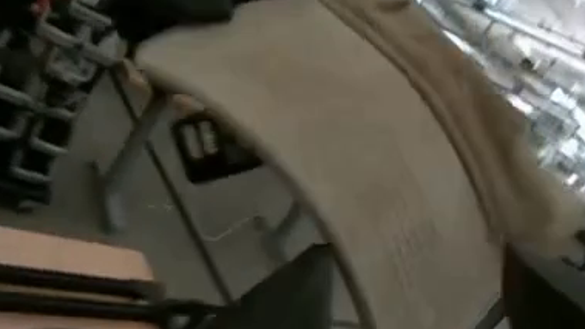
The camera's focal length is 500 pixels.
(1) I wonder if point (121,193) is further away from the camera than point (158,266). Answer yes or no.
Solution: yes
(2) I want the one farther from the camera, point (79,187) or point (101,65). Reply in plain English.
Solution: Point (79,187) is the farther one.
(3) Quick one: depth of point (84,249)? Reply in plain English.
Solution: Depth: 2.9 ft.
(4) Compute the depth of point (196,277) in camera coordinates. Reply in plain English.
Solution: It's roughly 8.8 ft from the lens.
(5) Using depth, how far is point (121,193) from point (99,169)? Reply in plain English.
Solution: That's roughly 0.6 ft.
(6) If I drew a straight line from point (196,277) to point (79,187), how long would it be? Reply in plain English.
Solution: About 2.5 ft, straight-line.
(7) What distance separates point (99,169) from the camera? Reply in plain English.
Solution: Estimated at 10.0 ft.
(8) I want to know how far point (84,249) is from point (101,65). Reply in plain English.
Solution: About 5.0 ft apart.
